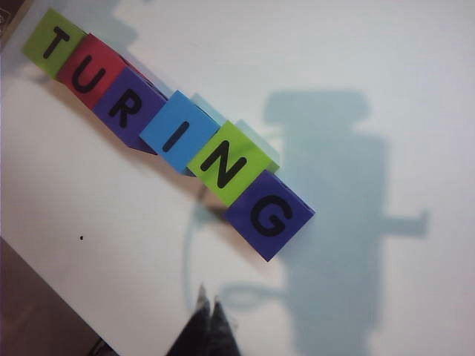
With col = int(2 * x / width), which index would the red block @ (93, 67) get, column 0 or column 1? Column 0
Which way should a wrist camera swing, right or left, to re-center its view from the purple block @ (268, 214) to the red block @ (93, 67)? Left
